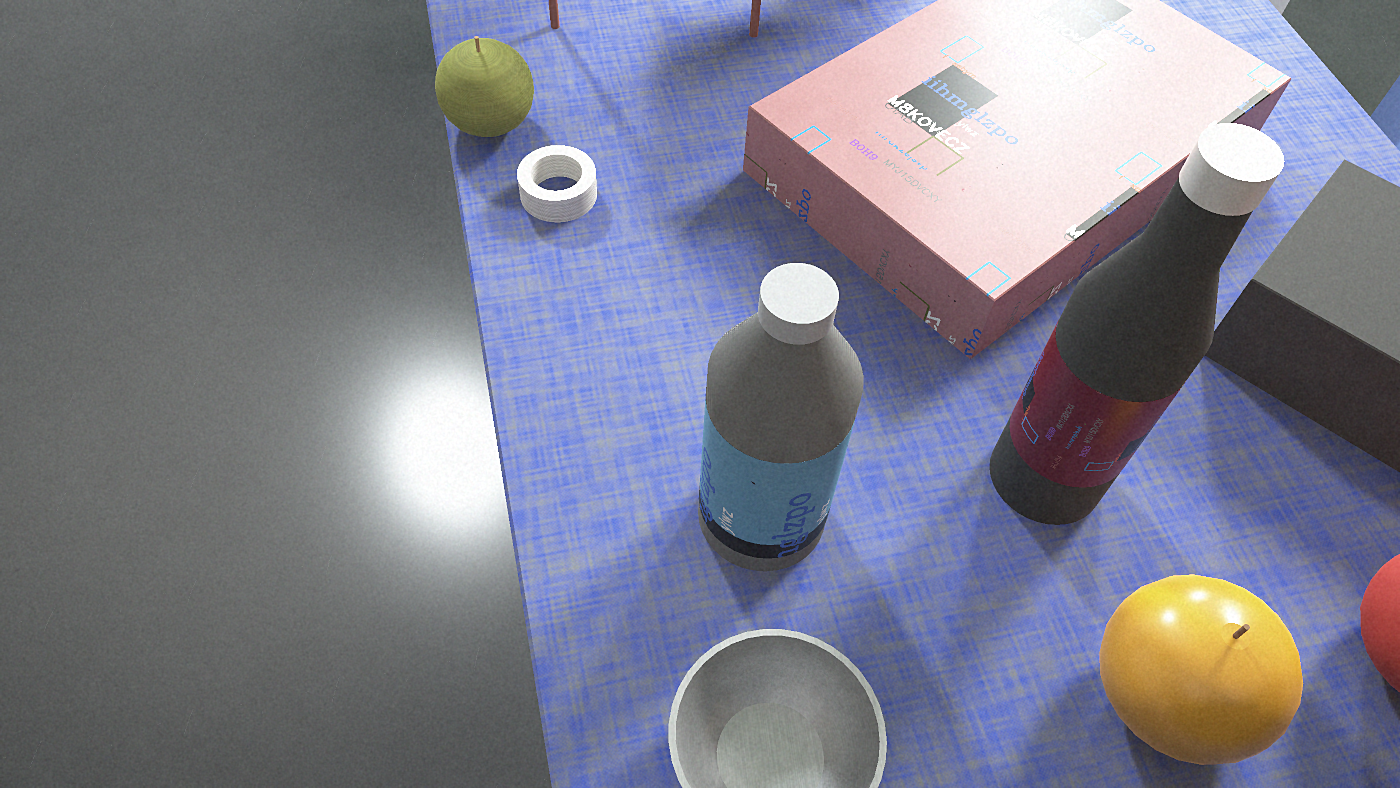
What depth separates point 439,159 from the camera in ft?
5.769

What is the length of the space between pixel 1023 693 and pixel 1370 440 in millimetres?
253

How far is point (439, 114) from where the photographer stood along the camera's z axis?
1.820 meters

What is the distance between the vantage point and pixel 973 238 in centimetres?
59.1

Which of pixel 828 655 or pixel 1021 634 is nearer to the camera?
pixel 828 655

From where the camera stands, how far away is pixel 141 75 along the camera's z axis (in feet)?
6.071

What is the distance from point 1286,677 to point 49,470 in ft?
4.823

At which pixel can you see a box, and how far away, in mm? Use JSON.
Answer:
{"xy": [999, 146], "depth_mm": 634}

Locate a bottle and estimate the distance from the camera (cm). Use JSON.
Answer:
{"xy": [1131, 335], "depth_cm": 43.3}

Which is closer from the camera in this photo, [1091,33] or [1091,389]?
[1091,389]

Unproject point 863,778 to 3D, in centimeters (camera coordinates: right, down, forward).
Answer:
(7.0, 16.4, 45.2)

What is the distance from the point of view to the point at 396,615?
1.309 m

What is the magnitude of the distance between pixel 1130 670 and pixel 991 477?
137 millimetres

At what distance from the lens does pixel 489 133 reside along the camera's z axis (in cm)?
68.1

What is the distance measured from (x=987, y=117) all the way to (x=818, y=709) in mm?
374

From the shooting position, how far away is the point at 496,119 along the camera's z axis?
67.0 cm

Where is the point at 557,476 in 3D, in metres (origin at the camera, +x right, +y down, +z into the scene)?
(-0.075, 0.044, 0.559)

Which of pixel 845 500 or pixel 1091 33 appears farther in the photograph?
pixel 1091 33

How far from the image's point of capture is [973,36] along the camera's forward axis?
27.26 inches
